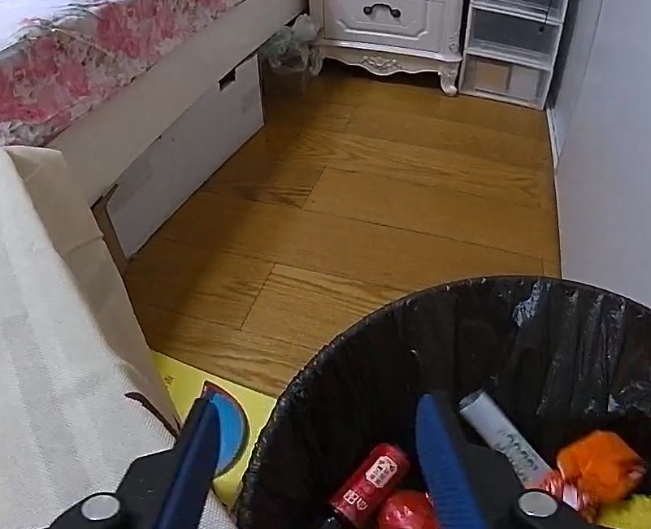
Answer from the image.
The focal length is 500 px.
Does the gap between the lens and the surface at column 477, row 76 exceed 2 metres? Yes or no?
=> No
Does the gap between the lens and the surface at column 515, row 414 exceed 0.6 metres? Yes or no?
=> No
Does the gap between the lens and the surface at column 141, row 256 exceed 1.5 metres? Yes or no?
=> No
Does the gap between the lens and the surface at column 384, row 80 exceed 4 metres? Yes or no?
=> No
